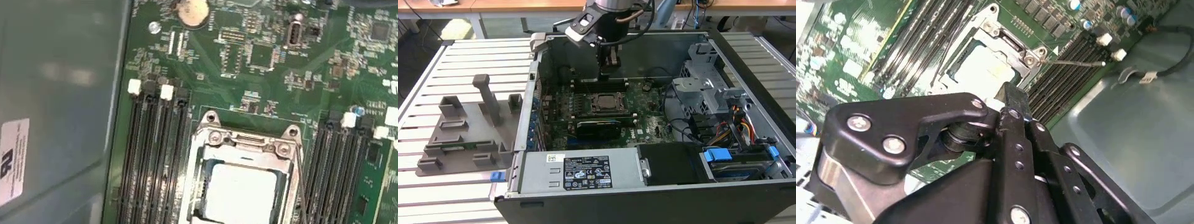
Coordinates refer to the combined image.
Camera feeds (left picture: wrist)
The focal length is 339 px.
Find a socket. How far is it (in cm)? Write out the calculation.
Location: (239, 192)
Opposite edges: (184, 181), (295, 200)
Span in the image = √((295 − 184)² + (200 − 181)²) = 113 px
True span ≈ 7.7 cm
Depth = focal length × true span ÷ span in the image = 339 × 7.7 ÷ 113 = 23.1 cm
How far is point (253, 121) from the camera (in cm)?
22.9
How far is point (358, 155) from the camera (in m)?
0.23
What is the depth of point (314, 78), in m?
0.23
